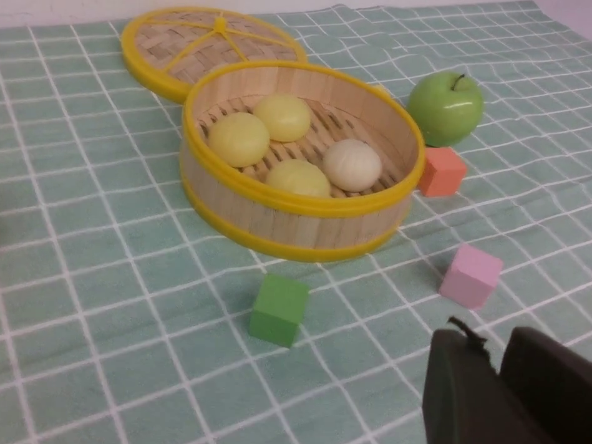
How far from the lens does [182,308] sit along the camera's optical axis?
415 mm

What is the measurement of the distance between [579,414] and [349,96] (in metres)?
0.528

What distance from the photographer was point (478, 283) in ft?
1.507

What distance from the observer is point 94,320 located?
391 mm

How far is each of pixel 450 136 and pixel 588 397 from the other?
559 millimetres

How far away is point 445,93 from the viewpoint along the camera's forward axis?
607mm

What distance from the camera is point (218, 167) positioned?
1.454ft

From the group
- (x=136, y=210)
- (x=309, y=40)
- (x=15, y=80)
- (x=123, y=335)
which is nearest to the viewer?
(x=123, y=335)

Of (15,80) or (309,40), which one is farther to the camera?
(309,40)

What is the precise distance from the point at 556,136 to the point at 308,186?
18.36 inches

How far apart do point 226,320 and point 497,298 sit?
249mm

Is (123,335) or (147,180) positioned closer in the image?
(123,335)

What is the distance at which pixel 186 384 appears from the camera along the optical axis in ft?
1.215

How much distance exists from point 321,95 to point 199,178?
7.78 inches

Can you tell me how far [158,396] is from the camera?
0.360 meters

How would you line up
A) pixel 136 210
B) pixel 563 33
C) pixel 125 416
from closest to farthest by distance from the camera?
pixel 125 416 < pixel 136 210 < pixel 563 33

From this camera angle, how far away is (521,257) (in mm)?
561

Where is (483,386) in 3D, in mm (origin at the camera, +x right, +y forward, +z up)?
(31, 95, -27)

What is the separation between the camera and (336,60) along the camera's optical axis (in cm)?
79.7

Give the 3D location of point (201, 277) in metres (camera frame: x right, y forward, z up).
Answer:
(-0.075, 0.442, -0.044)

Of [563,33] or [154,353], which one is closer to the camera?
[154,353]

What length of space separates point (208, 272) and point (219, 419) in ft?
0.414

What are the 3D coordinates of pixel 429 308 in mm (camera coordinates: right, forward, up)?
(111, 476, -73)
